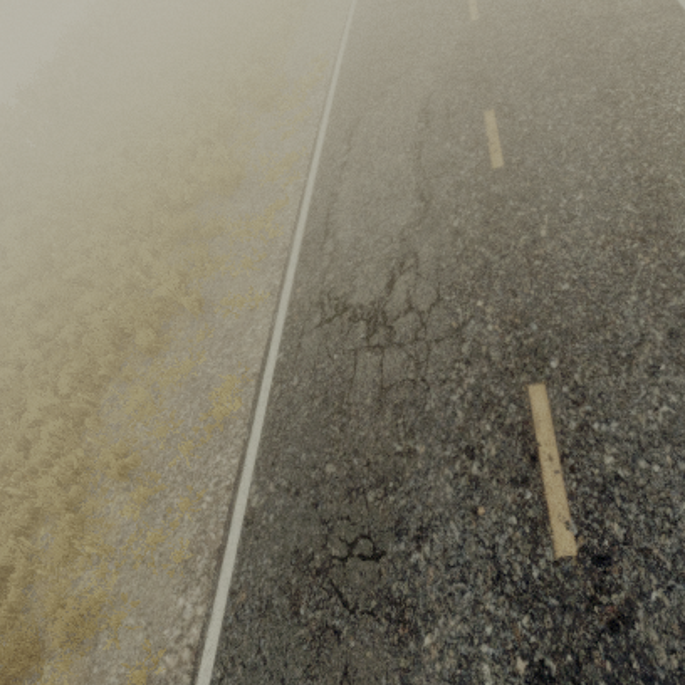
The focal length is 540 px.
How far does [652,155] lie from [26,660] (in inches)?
396

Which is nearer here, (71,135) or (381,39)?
(381,39)

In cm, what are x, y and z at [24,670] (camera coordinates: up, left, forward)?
(-377, 366, 661)

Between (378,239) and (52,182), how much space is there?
1379 cm

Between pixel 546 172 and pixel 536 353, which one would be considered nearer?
pixel 536 353

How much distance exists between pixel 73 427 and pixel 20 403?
1829 mm

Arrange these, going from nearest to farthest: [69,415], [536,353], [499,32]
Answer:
[536,353]
[69,415]
[499,32]

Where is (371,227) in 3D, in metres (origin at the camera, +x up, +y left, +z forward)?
(1.91, -0.50, 8.75)

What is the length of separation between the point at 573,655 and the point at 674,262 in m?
4.23

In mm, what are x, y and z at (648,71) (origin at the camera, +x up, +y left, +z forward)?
(4360, -4925, 8177)

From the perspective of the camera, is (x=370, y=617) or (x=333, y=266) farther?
(x=333, y=266)

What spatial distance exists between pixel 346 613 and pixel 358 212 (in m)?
6.26

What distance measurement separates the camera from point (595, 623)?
4269 millimetres

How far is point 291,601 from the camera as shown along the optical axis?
5.58 m

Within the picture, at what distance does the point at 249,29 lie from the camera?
19.6 metres

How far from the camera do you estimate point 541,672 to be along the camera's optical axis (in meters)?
4.25

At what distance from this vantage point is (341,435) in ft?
21.4

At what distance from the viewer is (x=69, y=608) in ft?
21.2

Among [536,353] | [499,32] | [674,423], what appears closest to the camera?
[674,423]

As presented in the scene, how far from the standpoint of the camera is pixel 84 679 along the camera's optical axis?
6356 millimetres

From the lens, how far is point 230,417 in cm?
783

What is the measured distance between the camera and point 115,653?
20.9 ft

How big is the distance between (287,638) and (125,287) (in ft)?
27.8
